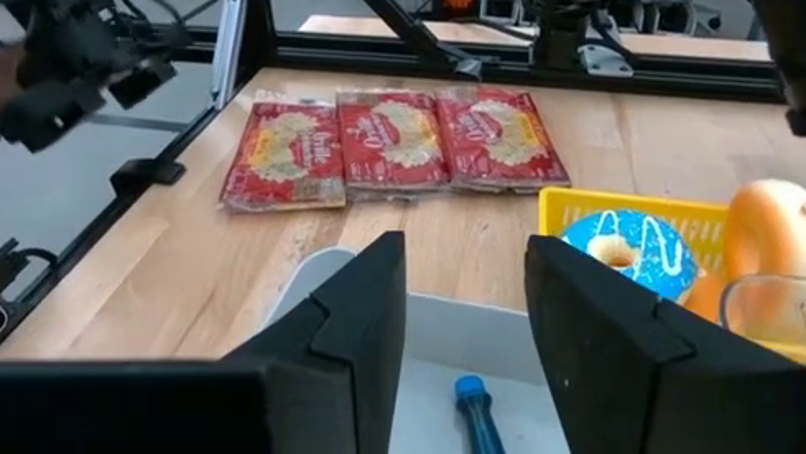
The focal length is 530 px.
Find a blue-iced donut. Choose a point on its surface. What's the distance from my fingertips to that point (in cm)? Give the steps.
Where the fingertips would meet: pixel (463, 250), depth ≈ 10.9 cm
Blue-iced donut: pixel (630, 239), depth ≈ 31.9 cm
Forward = object depth - fingertip depth = 31.9 - 10.9 = 21.0 cm
Right of the fingertips ≈ 12.1 cm
Down from the fingertips ≈ 2.9 cm
Total distance = sqrt(forward^2 + right^2 + down^2) = sqrt(21.0^2 + 12.1^2 + 2.9^2) = 24.4 cm
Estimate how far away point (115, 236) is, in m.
0.409
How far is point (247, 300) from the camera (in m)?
0.358
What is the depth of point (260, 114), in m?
0.534
